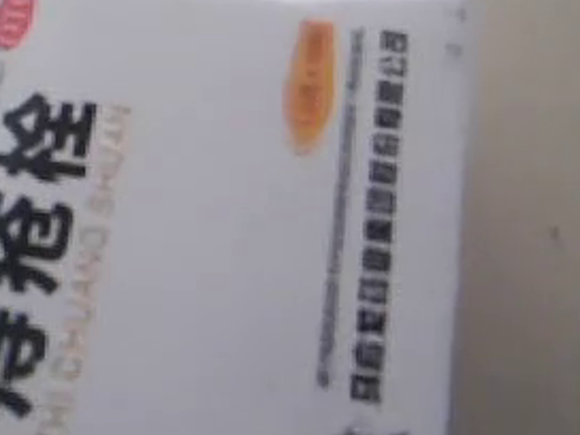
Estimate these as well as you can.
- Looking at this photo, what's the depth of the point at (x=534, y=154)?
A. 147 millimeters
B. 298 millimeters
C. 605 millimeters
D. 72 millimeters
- A.
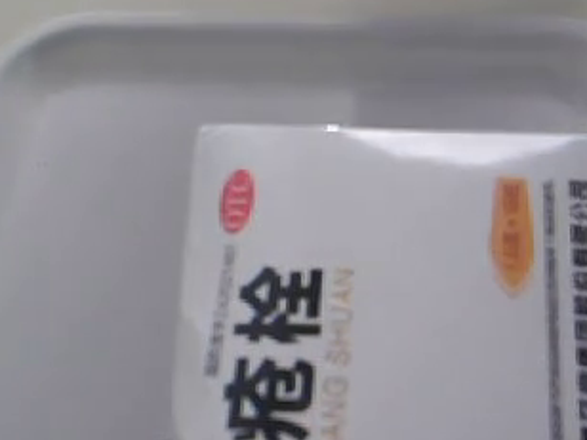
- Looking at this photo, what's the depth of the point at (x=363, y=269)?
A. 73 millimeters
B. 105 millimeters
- B.
